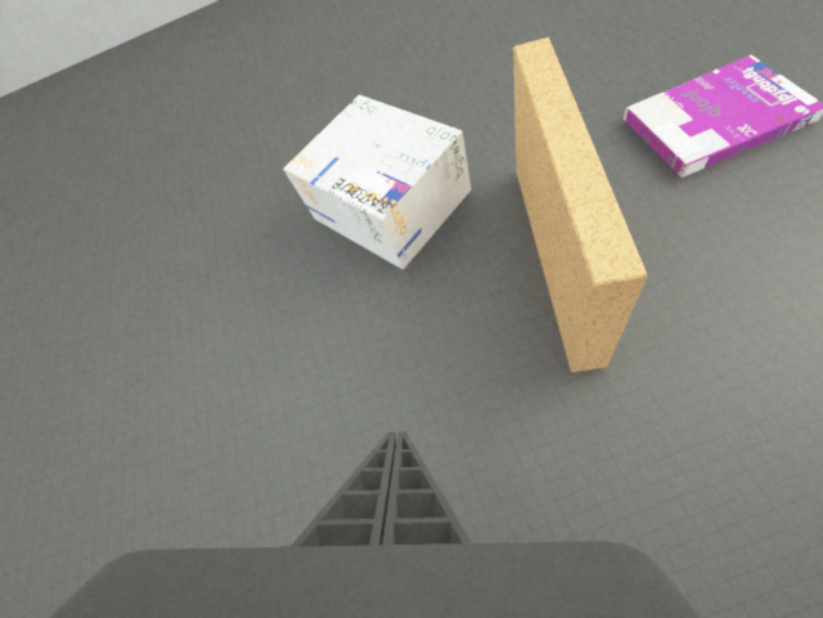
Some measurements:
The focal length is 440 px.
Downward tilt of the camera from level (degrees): 59
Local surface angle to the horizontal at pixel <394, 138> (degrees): 0
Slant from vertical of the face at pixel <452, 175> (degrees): 0
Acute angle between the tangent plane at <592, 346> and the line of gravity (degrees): 0
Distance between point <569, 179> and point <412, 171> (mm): 104
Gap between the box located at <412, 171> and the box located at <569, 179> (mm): 33
